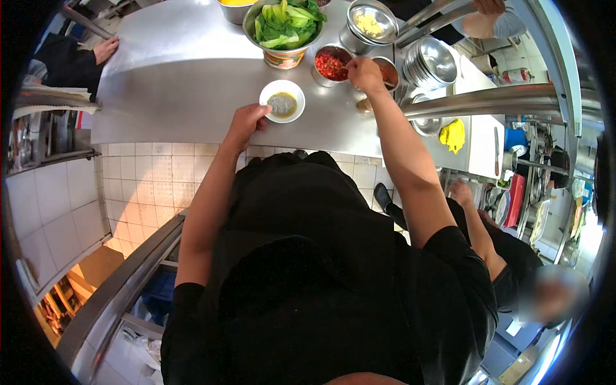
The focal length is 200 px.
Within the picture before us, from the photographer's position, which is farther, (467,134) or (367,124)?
(467,134)

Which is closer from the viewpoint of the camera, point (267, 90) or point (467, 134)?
point (267, 90)

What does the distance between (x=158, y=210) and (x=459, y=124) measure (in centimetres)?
205.0

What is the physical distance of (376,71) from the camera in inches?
15.32

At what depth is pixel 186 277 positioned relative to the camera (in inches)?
9.57

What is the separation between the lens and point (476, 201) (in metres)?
1.460

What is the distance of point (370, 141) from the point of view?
25.19 inches

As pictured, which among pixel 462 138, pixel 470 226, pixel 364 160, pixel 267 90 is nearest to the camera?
pixel 267 90

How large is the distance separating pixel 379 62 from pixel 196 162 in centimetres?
131.3

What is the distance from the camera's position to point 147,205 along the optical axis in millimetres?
1255

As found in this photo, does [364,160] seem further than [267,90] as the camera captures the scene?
Yes

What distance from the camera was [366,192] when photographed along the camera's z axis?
157.7cm

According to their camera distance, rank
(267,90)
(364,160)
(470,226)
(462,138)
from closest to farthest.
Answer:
(267,90) → (470,226) → (462,138) → (364,160)

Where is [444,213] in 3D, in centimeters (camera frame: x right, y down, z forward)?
(22.3, 5.1, 26.8)

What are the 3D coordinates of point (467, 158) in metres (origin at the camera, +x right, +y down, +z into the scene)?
(0.767, -0.116, 0.727)

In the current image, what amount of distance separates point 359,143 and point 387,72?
26.8cm

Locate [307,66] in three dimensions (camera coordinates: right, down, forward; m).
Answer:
(-0.004, -0.350, 0.528)

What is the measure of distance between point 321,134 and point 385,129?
320mm

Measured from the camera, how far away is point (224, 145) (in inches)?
15.61

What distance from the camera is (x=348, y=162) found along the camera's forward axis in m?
1.514

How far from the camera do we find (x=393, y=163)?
1.223ft

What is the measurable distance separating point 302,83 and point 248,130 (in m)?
0.286

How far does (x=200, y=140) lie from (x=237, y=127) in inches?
42.77
